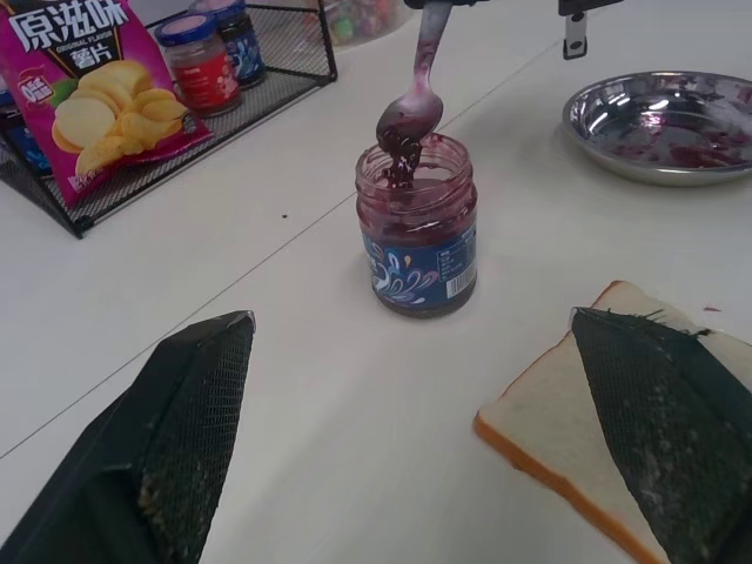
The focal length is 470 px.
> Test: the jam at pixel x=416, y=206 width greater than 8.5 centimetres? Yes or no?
no
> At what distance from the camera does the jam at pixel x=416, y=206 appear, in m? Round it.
0.21 metres
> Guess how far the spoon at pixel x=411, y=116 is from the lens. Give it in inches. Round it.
8 inches
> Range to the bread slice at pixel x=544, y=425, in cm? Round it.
20 centimetres
